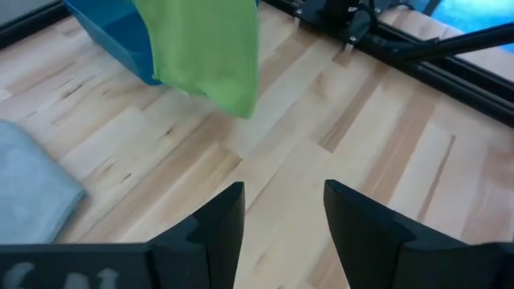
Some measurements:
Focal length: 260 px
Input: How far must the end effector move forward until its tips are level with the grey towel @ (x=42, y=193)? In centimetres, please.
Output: roughly 14.6 centimetres
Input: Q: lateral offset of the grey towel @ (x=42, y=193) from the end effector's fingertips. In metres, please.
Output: 0.245 metres to the left
